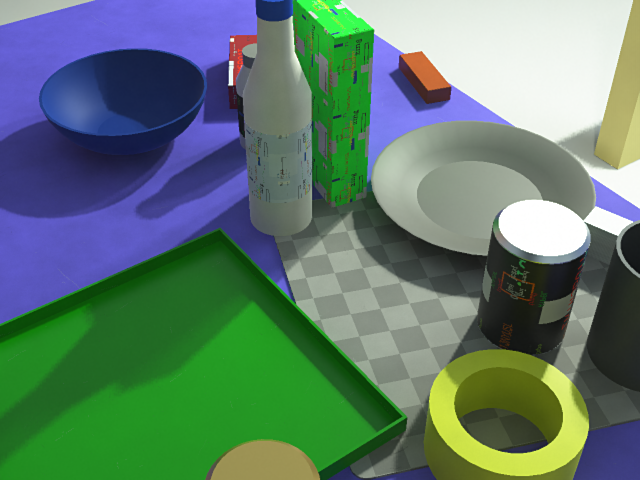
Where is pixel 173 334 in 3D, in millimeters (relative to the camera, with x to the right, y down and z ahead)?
(-122, 79, 730)

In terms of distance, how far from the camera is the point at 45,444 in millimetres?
647

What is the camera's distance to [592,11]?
319.1 cm

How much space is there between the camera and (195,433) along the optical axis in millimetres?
655

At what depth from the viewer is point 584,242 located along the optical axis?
65.9 cm

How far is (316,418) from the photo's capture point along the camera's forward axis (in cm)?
66.6

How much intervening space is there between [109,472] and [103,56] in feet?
1.727

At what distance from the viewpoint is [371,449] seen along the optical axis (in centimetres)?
64.4

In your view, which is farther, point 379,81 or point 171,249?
point 379,81

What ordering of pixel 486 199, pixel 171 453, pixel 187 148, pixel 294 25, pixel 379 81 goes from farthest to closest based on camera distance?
pixel 379 81, pixel 187 148, pixel 486 199, pixel 294 25, pixel 171 453

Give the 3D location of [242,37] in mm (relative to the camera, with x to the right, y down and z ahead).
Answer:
(-94, -246, 1064)

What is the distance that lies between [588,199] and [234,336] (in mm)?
366

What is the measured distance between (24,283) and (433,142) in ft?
1.417

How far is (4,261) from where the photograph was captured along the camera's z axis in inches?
31.72

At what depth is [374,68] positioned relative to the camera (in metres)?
1.072

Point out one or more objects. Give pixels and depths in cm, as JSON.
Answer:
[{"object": "bowl", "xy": [124, 99], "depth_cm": 99.7}]

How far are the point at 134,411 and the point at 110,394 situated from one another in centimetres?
2.7

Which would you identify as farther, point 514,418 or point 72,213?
point 72,213
